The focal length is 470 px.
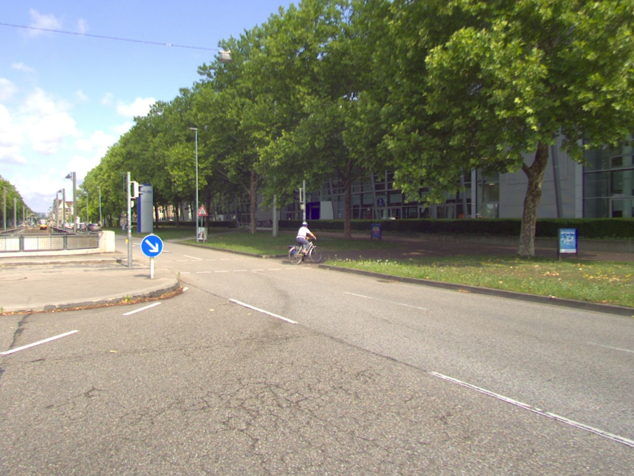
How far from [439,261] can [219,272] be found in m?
11.1

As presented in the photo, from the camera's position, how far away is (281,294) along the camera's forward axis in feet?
42.6

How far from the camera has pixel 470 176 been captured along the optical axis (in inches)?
621

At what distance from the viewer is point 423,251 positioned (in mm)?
28269

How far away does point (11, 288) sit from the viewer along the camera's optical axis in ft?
35.5

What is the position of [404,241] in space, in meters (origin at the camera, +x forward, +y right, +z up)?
(36.70, 6.52, -0.25)

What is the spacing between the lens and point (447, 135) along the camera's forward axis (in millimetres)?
16926

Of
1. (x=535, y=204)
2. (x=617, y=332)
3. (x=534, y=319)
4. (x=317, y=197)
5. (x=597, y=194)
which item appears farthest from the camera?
(x=535, y=204)

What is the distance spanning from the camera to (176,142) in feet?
159

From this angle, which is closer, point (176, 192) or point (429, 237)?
point (429, 237)

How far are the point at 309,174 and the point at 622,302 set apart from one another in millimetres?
18954

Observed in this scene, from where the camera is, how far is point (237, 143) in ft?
123

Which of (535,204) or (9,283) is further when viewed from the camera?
(535,204)

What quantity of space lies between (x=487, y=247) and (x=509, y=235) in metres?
1.46

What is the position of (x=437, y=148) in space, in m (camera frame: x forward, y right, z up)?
(16.01, 3.93, 2.88)

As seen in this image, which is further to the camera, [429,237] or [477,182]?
[429,237]

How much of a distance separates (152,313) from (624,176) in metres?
38.2

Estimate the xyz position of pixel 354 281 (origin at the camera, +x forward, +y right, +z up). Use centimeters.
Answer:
(1662, 128, -146)

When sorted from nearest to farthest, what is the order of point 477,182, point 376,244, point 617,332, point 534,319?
point 617,332 < point 534,319 < point 477,182 < point 376,244

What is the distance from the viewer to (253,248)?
31219 mm

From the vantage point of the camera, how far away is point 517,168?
18.1 metres

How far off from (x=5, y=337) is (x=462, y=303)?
10.1 m

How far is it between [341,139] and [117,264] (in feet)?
41.9
